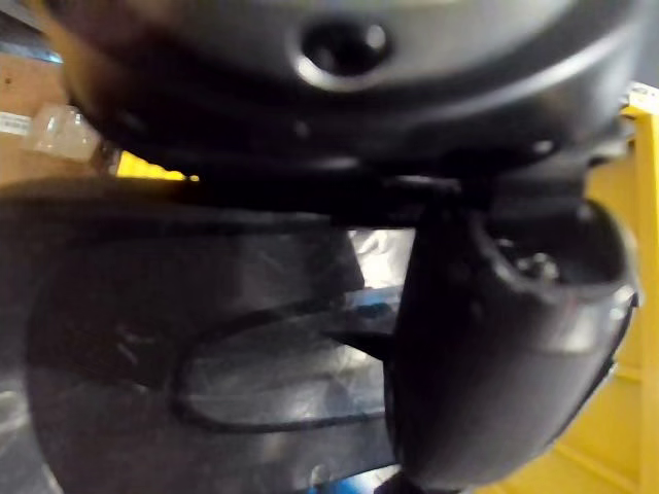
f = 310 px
Which has the larger depth value, the spot at 72,318 or the spot at 264,477?
A) the spot at 72,318 B) the spot at 264,477
B)
the spot at 112,306 or the spot at 599,114 nearer to camera
A) the spot at 112,306 B) the spot at 599,114
B)
For the spot at 164,153 and the spot at 178,415, which is farther from the camera?
A) the spot at 178,415 B) the spot at 164,153
A)
camera to the spot at 14,263 distance pls
A) 3.4cm B) 7.3cm
B)
How far from the spot at 264,477 is the spot at 164,153?
A) 18.6cm B) 9.7cm
B)
How far off is the spot at 112,306 from the spot at 599,114?
A) 10.6cm B) 6.5cm
A)
Calculate the distance from the spot at 178,415 to the spot at 72,318.
A) 3.7cm B) 2.2cm
A)
